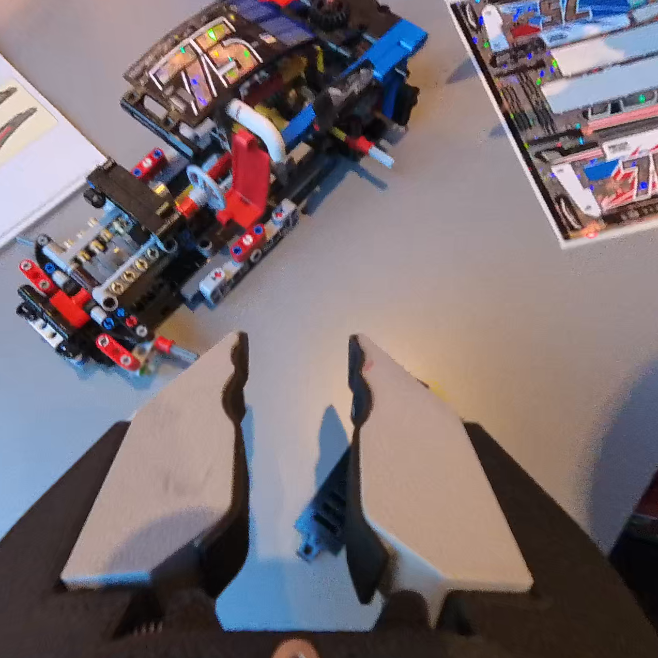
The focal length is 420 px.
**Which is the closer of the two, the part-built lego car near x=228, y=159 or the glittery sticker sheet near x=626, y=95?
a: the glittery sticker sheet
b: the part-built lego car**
b

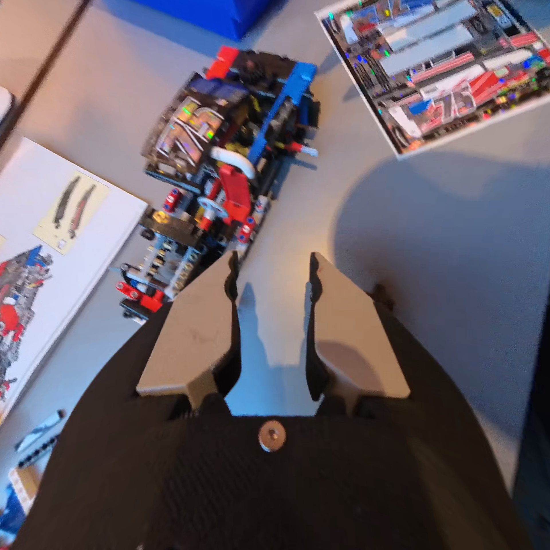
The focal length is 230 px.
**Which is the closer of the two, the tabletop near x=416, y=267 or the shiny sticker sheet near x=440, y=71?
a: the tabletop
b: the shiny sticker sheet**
a

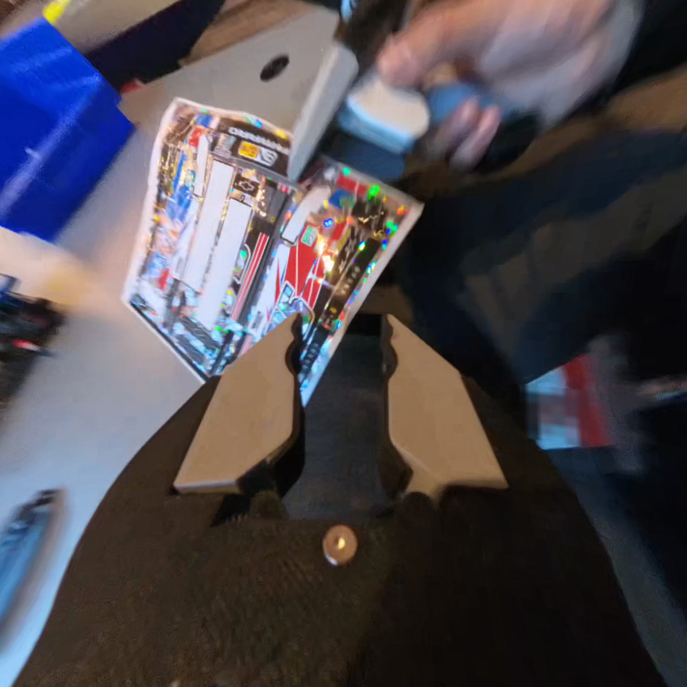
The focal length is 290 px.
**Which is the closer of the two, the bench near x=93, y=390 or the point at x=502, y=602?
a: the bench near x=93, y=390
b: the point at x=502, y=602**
b

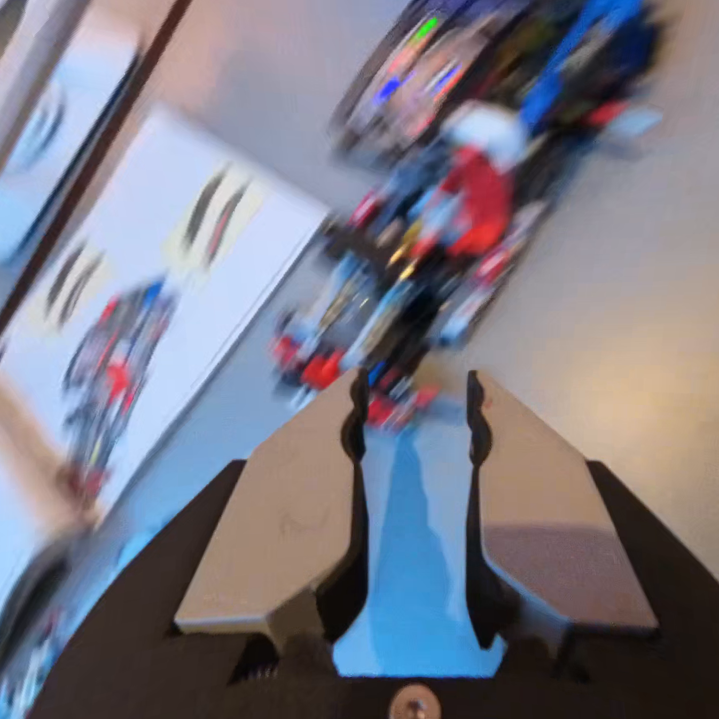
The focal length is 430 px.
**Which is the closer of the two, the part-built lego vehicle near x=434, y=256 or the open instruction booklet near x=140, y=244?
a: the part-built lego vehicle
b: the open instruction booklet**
a

